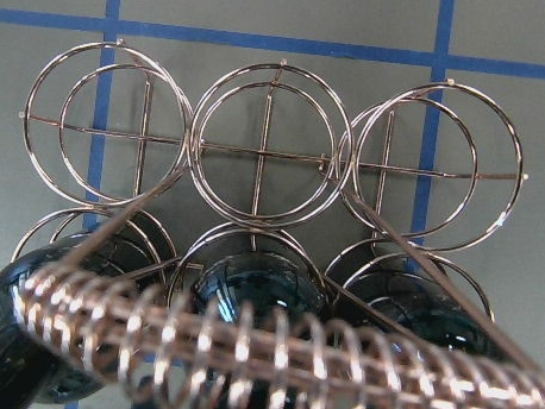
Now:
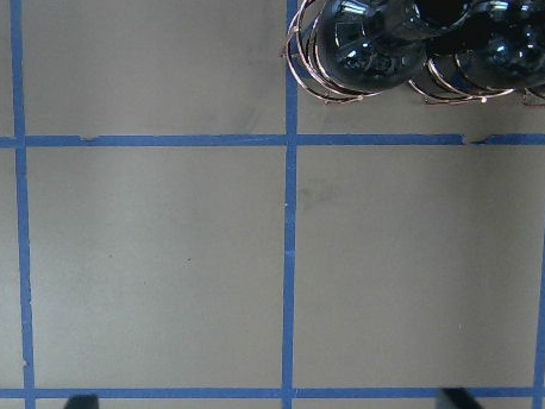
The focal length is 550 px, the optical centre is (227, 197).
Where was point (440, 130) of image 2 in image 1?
hidden
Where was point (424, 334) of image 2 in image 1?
out of view
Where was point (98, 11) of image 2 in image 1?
out of view
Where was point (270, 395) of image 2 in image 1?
out of view
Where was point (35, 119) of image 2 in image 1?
out of view
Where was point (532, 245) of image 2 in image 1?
out of view
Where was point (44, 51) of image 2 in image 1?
out of view
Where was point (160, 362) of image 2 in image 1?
out of view
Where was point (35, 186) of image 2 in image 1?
out of view
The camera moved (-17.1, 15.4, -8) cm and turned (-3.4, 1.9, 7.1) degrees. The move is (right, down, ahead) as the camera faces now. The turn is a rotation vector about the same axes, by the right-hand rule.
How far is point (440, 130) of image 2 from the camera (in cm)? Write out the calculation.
Match in image 1: hidden, so can't triangulate
Estimated depth: about 49.4 cm
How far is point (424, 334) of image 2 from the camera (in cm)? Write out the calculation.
Match in image 1: out of view, so can't triangulate
Estimated depth: about 51.7 cm
